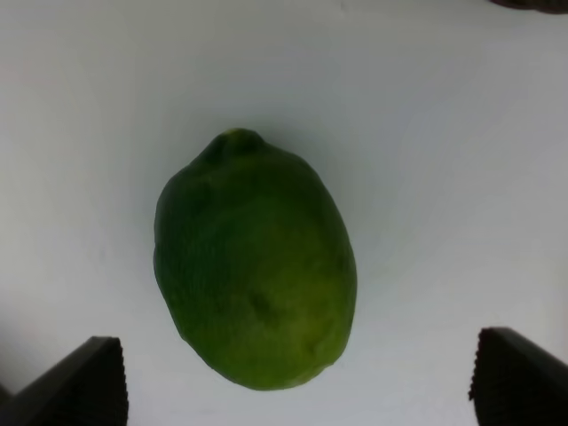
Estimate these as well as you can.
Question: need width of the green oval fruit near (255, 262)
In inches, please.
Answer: About 2.5 inches.

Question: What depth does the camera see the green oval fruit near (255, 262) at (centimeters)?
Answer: Depth: 15.7 centimeters.

